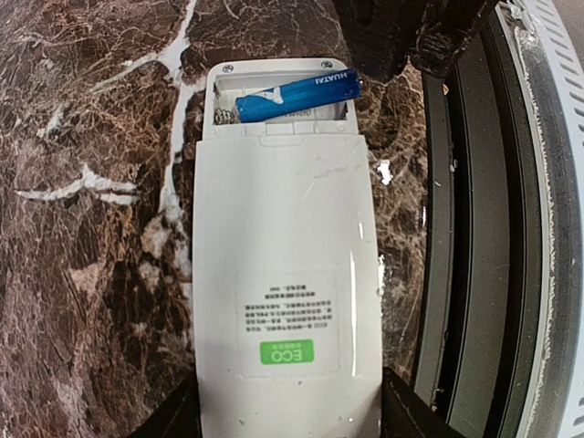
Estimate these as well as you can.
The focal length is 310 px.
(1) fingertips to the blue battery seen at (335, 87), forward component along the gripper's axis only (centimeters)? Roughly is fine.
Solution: 4 cm forward.
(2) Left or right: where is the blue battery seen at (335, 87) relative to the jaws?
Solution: My answer: right.
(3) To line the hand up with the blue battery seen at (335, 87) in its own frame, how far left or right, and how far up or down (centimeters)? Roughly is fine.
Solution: The gripper should go 1 cm right and 9 cm up.
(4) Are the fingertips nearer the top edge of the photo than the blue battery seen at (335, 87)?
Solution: No.
